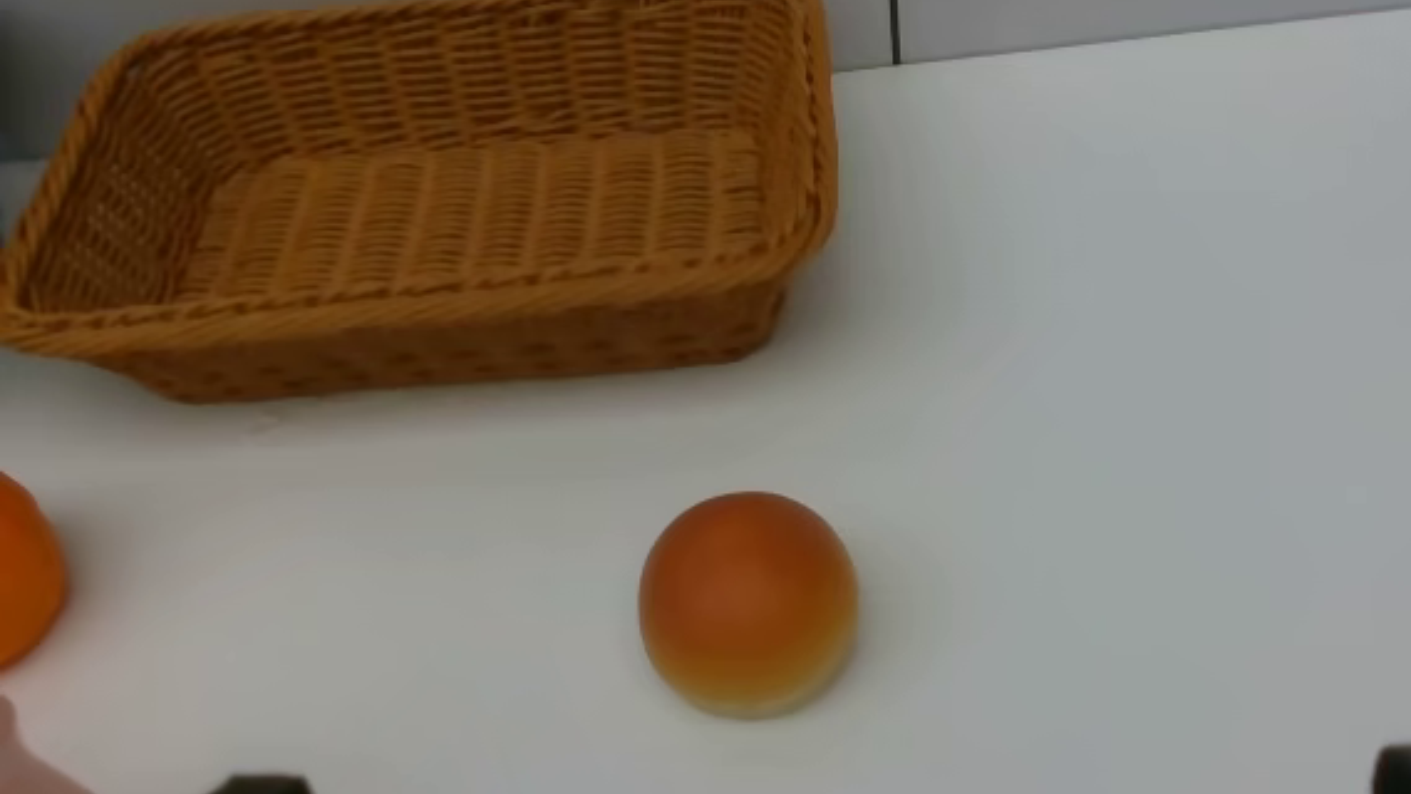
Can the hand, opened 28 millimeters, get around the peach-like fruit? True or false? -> False
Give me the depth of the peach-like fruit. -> It's about 416 millimeters away.
